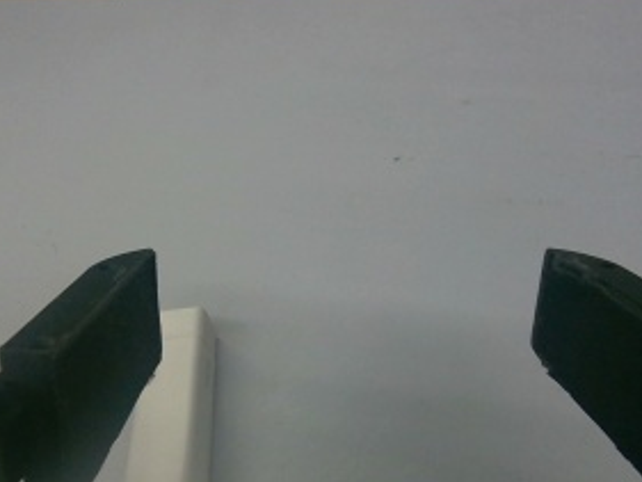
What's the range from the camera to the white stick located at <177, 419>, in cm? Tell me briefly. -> The camera sees the white stick located at <177, 419> at a depth of 14.2 cm.
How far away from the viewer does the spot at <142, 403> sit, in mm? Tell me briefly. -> The spot at <142, 403> has a depth from the camera of 146 mm.
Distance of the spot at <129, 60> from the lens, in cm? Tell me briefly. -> Seen from the camera, the spot at <129, 60> lies at a depth of 31.6 cm.
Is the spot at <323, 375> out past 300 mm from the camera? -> No.
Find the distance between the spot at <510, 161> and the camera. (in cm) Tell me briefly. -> The estimated depth of the spot at <510, 161> from the camera is 22.1 cm.
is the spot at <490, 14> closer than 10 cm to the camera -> No.
